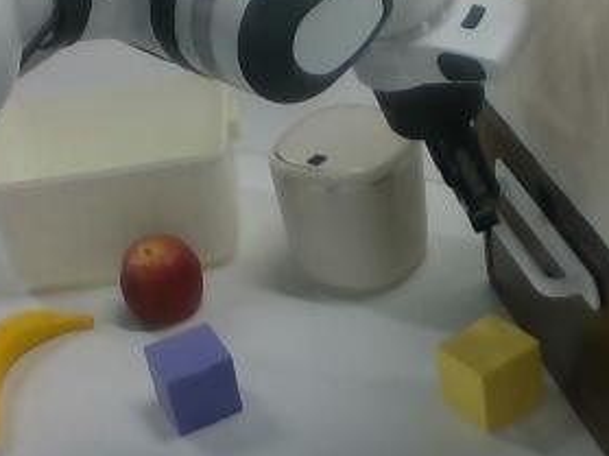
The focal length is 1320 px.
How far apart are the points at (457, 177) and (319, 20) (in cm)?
24.2
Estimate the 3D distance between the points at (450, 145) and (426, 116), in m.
0.03
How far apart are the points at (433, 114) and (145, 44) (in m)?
0.20
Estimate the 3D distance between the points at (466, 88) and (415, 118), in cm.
4.0
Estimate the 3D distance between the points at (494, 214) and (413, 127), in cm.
13.8
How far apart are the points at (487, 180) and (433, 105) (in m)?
0.07
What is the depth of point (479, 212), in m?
1.01
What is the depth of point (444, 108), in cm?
90.2
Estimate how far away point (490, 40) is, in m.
0.84
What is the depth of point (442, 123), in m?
0.91
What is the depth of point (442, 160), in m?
0.95
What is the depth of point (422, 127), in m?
0.91
